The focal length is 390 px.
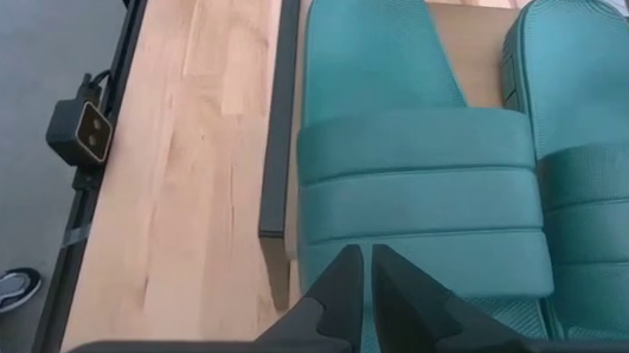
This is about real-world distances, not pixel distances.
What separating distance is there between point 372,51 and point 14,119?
1.484 meters

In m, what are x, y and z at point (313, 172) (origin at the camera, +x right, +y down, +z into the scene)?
(0.000, -0.001, 0.141)

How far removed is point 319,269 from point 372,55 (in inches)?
4.86

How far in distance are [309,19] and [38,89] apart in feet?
4.889

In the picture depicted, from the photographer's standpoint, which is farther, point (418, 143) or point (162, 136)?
point (162, 136)

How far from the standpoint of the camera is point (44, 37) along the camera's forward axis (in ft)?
4.814

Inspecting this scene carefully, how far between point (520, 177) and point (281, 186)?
0.094 meters

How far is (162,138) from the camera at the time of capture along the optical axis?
390mm

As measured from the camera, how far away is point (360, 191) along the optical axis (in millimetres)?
133

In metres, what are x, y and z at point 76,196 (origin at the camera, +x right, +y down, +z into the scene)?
(-0.218, 0.018, 0.360)

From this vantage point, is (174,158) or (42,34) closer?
(174,158)

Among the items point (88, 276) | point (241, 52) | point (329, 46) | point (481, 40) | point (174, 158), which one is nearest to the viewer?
point (329, 46)

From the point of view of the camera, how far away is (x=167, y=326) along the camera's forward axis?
0.305 metres

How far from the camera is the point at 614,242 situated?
124 mm

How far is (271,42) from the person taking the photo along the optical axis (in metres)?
0.458

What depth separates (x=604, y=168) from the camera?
131mm

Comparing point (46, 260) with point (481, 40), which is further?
point (46, 260)

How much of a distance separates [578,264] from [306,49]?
15.4 centimetres

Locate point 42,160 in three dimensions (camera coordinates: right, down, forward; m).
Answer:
(-0.838, -0.048, 1.221)

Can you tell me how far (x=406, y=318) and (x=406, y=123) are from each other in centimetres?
8.2

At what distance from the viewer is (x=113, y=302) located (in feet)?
1.029

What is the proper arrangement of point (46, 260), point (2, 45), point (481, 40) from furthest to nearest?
point (2, 45) → point (46, 260) → point (481, 40)

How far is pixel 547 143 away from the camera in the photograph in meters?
0.170
